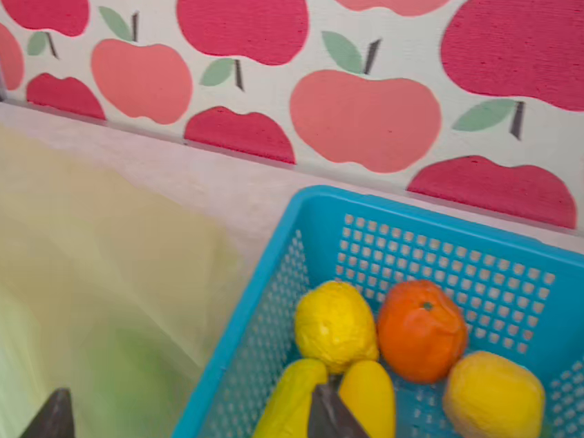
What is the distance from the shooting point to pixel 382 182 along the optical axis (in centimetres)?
68.1

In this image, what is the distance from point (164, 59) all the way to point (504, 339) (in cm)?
51.6

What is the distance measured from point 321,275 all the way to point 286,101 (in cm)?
25.8

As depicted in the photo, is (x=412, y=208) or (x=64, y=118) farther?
(x=64, y=118)

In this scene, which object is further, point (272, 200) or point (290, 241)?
point (272, 200)

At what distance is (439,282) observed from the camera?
0.470 meters

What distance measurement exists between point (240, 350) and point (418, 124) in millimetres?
390

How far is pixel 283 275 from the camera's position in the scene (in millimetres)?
420

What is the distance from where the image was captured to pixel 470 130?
2.004ft

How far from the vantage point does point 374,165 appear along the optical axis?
67.0 cm

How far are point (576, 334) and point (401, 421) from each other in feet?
0.496

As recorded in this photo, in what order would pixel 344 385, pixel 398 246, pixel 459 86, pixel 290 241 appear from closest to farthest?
pixel 344 385 < pixel 290 241 < pixel 398 246 < pixel 459 86

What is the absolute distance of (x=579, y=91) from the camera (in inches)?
21.88

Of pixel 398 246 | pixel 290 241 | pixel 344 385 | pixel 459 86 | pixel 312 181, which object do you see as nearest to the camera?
pixel 344 385

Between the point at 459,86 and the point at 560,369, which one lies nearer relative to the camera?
the point at 560,369

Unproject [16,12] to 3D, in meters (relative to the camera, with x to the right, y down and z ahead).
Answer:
(-0.458, -0.321, 0.664)

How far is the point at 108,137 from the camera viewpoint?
68.1cm

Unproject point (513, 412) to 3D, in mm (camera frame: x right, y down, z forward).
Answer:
(144, 120, 384)

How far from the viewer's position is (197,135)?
71.7 centimetres

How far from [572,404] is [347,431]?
1.302 ft

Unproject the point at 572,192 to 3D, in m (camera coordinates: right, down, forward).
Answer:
(0.313, -0.036, 0.625)

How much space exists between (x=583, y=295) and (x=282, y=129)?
37.9 centimetres

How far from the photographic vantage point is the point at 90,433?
1.051ft
